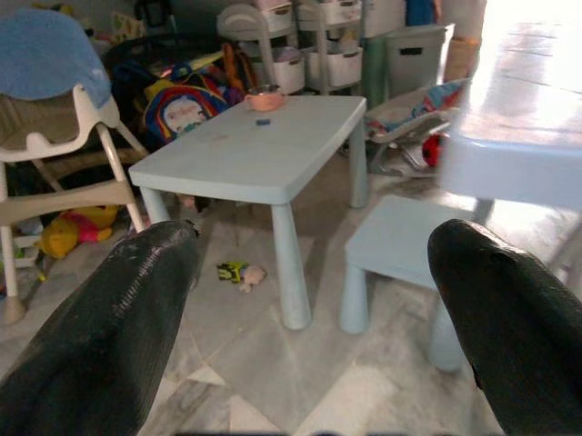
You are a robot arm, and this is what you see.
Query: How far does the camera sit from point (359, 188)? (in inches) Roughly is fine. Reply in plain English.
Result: Along the camera's viewing axis, point (359, 188) is 56 in out.
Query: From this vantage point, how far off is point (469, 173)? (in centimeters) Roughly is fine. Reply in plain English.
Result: Along the camera's viewing axis, point (469, 173) is 27 cm out.
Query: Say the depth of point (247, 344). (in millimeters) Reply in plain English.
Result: Point (247, 344) sits 982 mm from the camera.
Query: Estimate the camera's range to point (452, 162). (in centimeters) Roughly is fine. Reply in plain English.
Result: The range from the camera to point (452, 162) is 27 cm.
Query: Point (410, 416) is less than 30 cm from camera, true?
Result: no
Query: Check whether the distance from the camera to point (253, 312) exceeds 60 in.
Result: no
